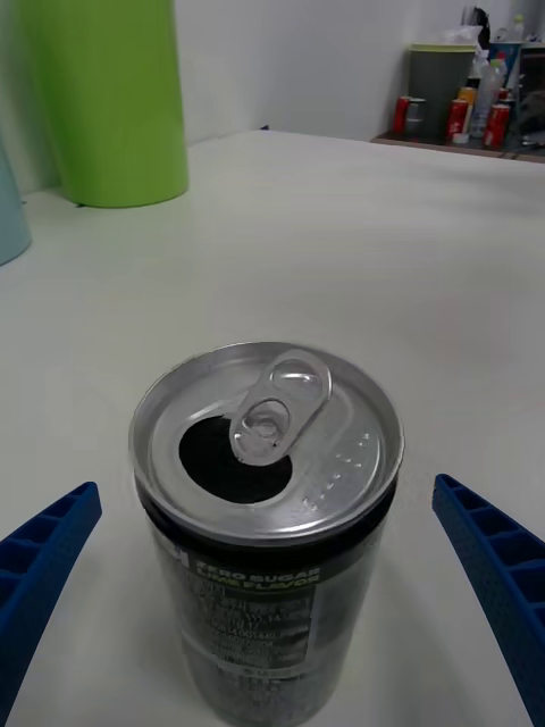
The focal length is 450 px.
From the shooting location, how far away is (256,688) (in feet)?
0.347

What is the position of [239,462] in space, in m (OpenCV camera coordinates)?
(-0.006, 0.018, 0.083)

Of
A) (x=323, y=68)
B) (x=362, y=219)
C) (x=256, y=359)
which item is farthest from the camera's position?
(x=323, y=68)

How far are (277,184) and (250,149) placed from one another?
201mm

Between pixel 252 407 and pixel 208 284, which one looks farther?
pixel 208 284

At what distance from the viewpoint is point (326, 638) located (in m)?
0.096

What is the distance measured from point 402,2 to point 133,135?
1.223 metres

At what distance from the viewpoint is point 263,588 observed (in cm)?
7.5

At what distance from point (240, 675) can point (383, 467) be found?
0.208 ft

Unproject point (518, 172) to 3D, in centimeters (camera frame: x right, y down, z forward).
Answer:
(34.4, -26.9, 61.4)

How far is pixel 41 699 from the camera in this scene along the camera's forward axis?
13.5 cm

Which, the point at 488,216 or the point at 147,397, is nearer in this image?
the point at 147,397

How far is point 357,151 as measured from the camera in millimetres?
730

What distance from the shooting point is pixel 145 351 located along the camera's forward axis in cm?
28.2

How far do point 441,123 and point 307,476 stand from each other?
1679mm

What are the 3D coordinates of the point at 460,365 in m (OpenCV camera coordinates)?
(0.114, 0.000, 0.266)

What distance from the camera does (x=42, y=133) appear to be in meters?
0.537

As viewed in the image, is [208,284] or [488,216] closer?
[208,284]

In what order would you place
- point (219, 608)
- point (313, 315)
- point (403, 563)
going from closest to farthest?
point (219, 608) < point (403, 563) < point (313, 315)

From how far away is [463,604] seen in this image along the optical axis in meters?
0.156

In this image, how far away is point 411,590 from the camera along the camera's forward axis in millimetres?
161

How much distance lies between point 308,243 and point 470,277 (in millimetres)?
147

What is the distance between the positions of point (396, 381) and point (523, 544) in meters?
0.146
